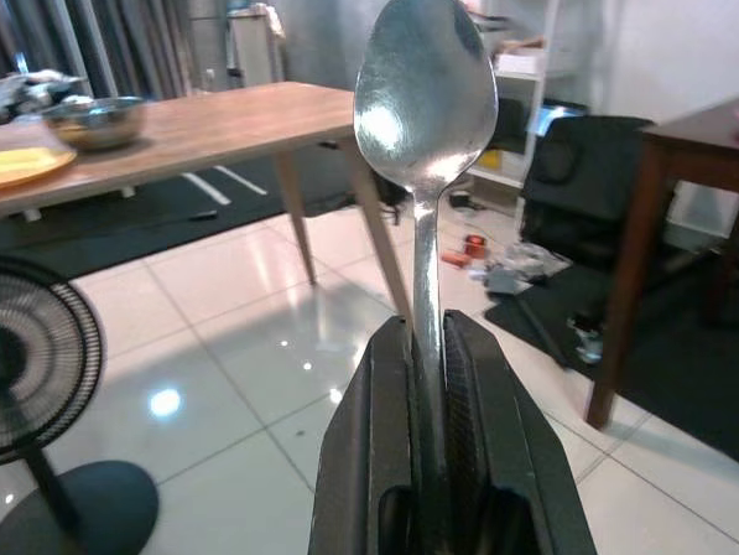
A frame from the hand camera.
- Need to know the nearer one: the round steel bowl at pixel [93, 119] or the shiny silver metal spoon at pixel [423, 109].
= shiny silver metal spoon
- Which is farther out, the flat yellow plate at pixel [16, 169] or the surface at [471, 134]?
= flat yellow plate at pixel [16, 169]
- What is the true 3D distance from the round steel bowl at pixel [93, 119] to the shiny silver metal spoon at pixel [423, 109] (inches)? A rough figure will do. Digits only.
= 32
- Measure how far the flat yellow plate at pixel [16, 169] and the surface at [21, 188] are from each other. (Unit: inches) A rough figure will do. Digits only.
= 3
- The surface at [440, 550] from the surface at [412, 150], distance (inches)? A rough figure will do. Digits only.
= 4
